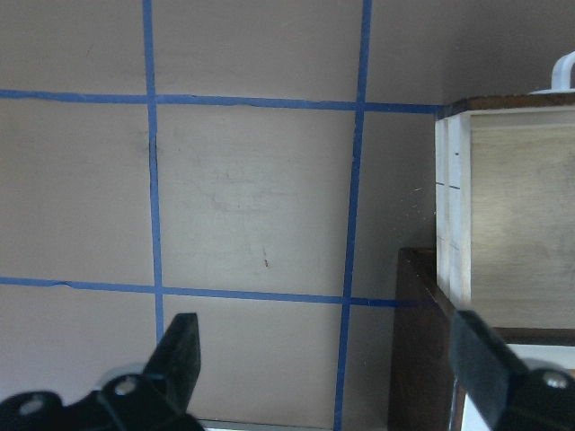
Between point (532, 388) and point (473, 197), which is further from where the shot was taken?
point (473, 197)
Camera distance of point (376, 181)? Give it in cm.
49.7 cm
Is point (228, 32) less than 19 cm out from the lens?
no
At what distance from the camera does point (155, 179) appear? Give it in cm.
50.8 cm
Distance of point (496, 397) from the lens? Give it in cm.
11.0 cm
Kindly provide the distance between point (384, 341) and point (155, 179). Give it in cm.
35.2 cm
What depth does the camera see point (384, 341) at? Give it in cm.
54.2 cm
